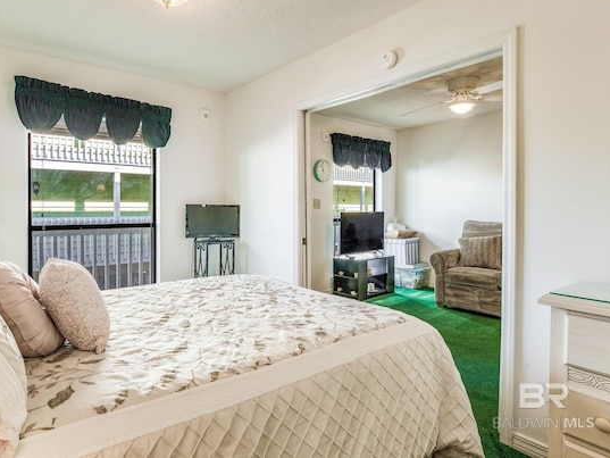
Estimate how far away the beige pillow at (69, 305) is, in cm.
127.2
